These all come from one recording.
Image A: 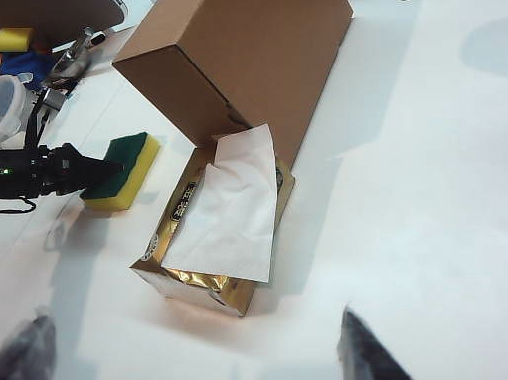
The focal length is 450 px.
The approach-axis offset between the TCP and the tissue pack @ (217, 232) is 20.5 centimeters.
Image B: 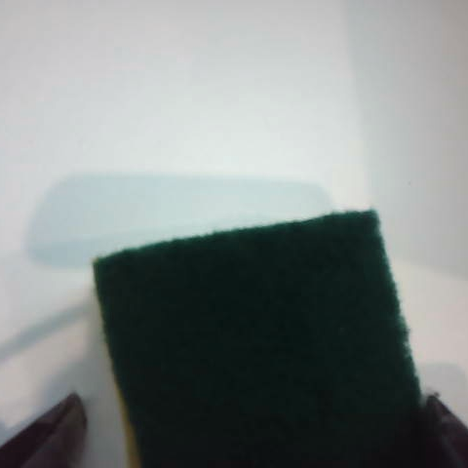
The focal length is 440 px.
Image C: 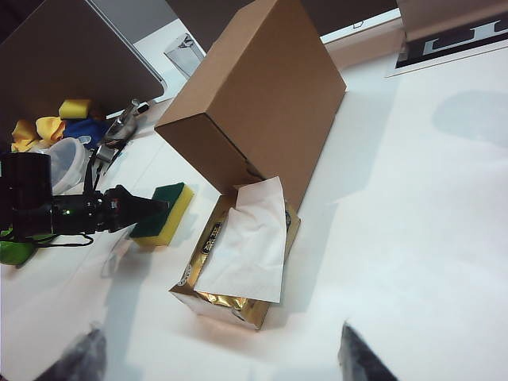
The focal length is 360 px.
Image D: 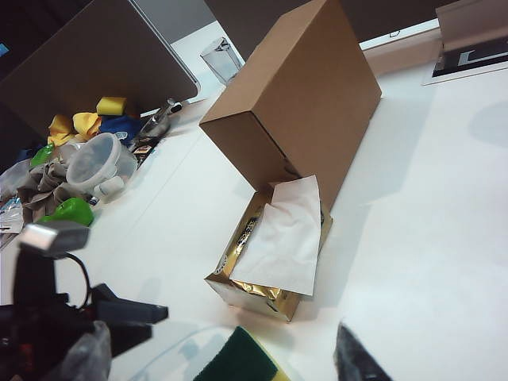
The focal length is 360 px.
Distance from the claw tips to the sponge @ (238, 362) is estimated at 28.2 centimeters.
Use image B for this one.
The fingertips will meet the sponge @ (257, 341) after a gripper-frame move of 0.1 centimeters right, 1.2 centimeters up and 0.9 centimeters forward.
